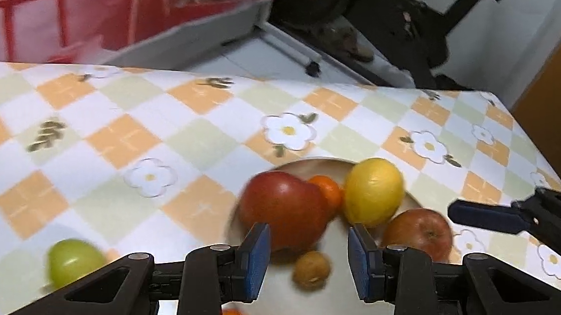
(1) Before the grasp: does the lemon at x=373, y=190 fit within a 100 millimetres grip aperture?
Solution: Yes
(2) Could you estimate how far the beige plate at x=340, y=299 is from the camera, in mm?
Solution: 275 millimetres
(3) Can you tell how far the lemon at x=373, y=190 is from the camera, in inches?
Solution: 11.8 inches
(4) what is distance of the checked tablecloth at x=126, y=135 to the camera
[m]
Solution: 0.327 metres
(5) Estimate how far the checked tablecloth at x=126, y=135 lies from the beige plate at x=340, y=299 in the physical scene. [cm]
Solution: 24.4 centimetres
